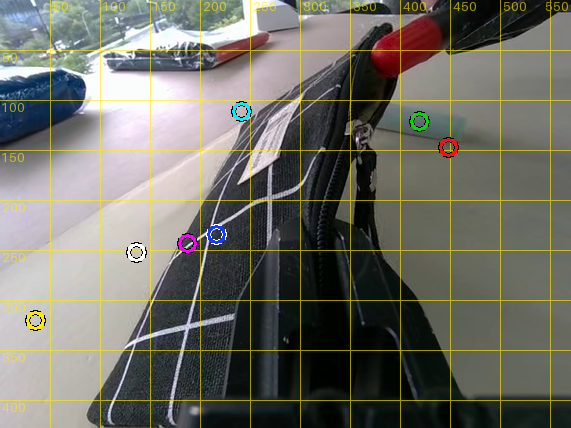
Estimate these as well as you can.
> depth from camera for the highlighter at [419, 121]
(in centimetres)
25.7
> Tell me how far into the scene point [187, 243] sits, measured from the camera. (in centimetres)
16.5
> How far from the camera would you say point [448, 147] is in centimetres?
24.3
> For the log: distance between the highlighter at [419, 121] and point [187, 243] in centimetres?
18.9
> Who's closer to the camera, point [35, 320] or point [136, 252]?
point [35, 320]
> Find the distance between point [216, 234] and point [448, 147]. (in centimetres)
18.0
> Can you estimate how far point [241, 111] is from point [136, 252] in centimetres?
18.4
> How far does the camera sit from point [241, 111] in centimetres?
32.6
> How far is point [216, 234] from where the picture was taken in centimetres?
14.7
